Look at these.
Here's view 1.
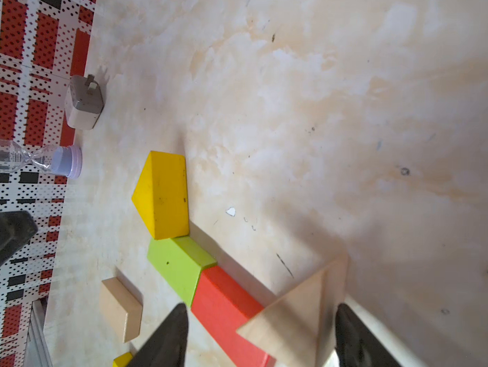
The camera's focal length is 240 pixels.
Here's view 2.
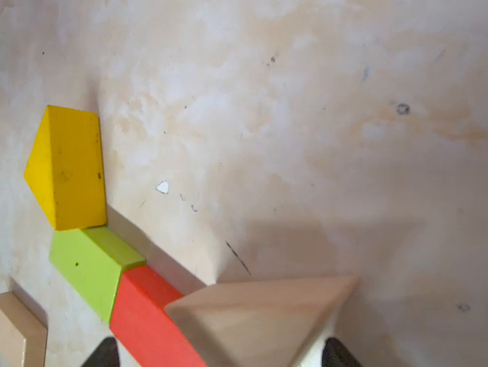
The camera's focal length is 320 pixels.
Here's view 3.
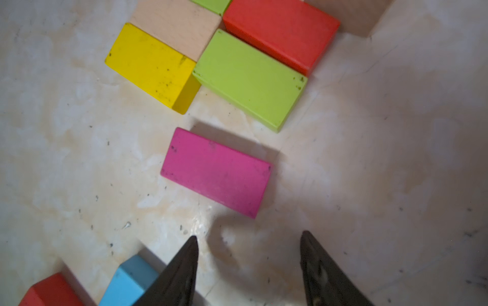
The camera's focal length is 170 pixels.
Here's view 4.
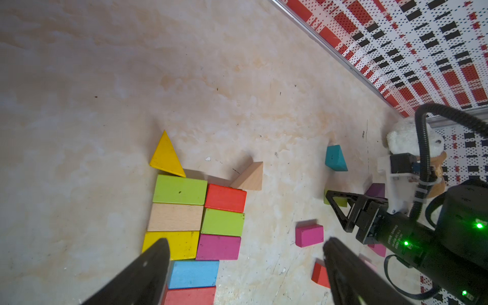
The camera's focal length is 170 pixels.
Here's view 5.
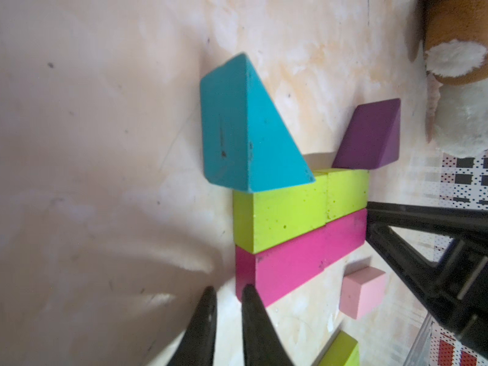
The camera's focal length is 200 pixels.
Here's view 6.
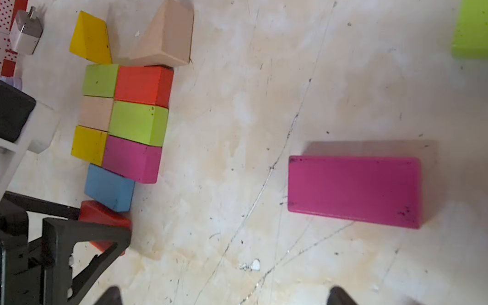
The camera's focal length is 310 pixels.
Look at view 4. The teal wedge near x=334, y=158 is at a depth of 36.2 cm.
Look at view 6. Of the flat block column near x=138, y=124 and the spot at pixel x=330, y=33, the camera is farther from the flat block column near x=138, y=124.
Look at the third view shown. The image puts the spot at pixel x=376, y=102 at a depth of 9.6 cm.
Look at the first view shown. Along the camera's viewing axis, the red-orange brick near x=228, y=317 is 13.4 cm out.
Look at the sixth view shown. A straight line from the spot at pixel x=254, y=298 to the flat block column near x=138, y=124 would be 15.0 cm long.
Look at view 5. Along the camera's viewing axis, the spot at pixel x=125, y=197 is 6.9 cm out.
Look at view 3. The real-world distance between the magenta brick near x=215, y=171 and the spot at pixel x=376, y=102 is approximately 9.7 cm.
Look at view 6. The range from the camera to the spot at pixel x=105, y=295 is 9.2 cm.
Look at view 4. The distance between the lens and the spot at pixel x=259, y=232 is 27.8 cm.
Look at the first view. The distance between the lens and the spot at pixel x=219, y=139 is 16.5 cm.
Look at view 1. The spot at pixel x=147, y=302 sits 21.9 cm from the camera.
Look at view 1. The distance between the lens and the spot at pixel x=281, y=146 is 13.3 cm.
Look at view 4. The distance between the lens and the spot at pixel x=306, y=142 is 35.5 cm.
